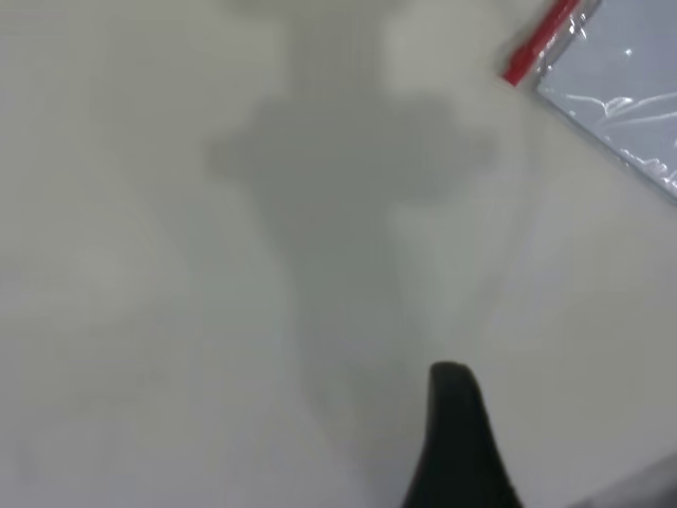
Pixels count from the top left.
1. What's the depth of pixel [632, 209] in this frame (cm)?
38.0 centimetres
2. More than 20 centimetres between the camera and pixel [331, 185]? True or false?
True
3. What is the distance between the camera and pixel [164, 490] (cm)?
43.3 centimetres
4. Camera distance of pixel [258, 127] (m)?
0.356 metres
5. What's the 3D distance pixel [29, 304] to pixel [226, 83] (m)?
0.177 metres
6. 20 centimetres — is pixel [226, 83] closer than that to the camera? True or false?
False
